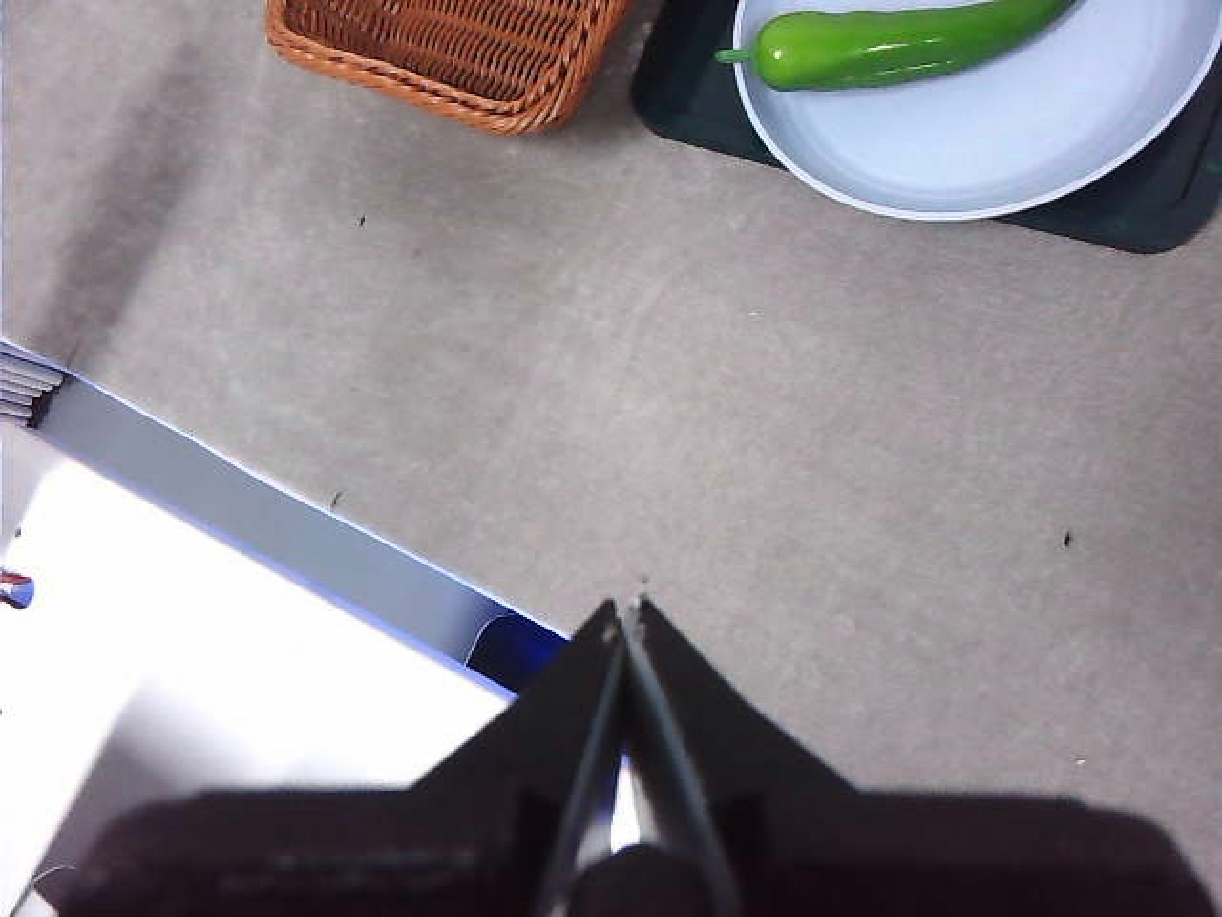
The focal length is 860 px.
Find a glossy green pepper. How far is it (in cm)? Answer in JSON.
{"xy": [804, 48], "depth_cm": 37.5}
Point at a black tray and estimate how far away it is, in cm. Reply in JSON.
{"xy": [1152, 205], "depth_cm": 35.6}
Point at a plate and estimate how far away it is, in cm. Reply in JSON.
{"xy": [999, 138], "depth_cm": 37.8}
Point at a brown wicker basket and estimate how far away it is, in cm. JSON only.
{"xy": [493, 65], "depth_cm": 46.7}
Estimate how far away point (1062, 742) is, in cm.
33.2
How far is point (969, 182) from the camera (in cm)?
37.8
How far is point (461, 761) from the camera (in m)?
0.084
